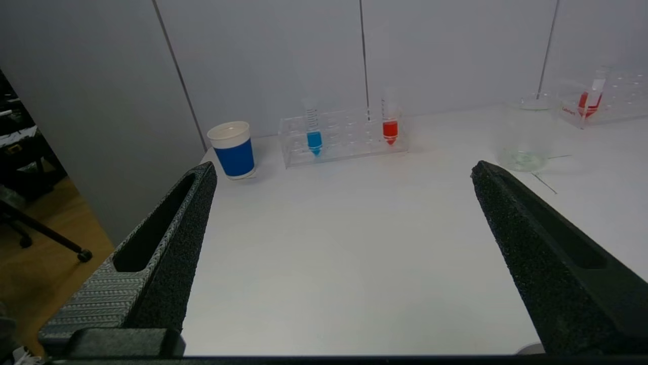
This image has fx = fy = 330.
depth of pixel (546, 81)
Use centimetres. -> 73.5 cm from the camera.
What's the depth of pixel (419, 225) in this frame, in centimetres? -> About 44.6 cm from the camera.
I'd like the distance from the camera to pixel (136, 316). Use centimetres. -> I'd estimate 6.6 cm.
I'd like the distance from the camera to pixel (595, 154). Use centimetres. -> Roughly 52.6 cm.
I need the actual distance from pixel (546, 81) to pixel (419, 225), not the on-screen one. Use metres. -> roughly 0.555 m
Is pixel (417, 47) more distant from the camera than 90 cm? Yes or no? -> no
